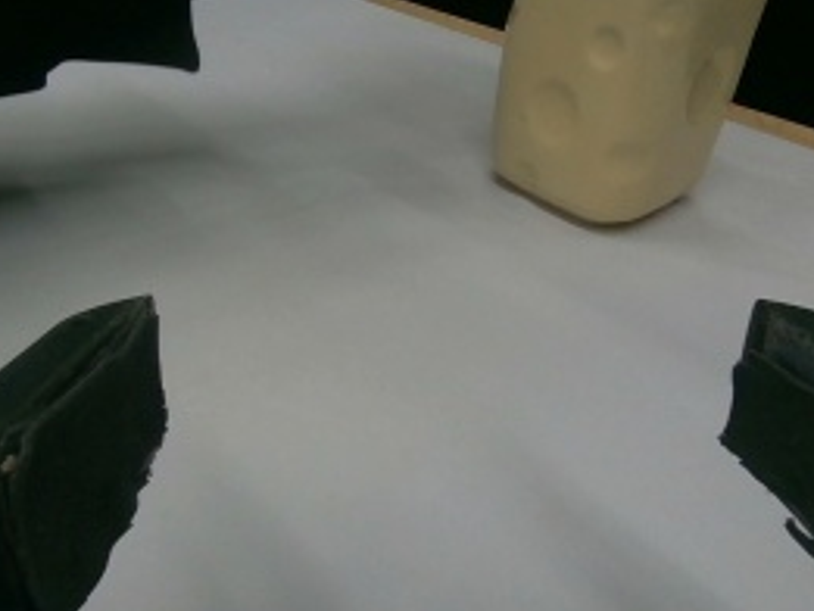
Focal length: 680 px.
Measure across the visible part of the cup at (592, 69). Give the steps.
True size: about 9.7 cm
Edges: (502, 54), (730, 92)
Size in pixels = sqrt((730 - 502)^2 + (92 - 54)^2) = 231 px
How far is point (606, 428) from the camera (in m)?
0.206
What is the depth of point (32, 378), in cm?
7.1
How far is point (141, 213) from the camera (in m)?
0.299
